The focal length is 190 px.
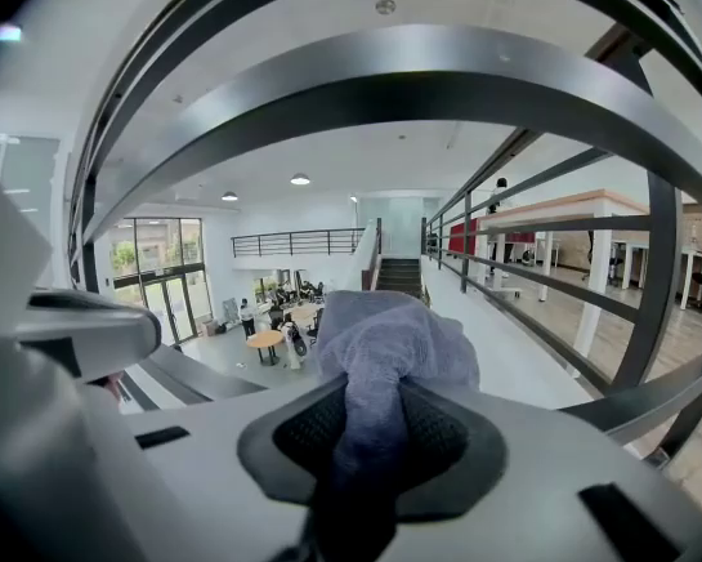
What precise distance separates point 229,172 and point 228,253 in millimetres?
3488

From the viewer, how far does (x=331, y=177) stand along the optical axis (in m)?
6.266

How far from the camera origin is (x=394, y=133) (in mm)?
4588

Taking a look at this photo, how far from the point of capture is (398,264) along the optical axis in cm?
584.9

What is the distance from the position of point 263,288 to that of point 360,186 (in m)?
7.993

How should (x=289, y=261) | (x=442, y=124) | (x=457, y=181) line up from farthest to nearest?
(x=289, y=261)
(x=457, y=181)
(x=442, y=124)

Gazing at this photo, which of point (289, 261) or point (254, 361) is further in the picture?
point (289, 261)

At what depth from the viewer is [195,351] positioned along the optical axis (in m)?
5.788

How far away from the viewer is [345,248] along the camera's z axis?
6.849 meters

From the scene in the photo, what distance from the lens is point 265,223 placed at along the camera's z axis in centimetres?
764.2

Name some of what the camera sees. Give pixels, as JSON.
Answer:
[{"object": "broad bar", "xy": [410, 76]}, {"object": "bunched grey-blue cloth", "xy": [390, 335]}]

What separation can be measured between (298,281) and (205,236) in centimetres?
645.3

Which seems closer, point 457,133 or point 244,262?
point 457,133

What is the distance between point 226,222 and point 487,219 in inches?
370.49

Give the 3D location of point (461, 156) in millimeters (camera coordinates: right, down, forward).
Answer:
(3383, -3930, 4911)

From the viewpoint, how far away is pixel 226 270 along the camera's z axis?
7.938 m

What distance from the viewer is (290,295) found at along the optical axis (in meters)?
12.009

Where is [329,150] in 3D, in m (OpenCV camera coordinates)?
(-0.784, -4.252, 5.692)
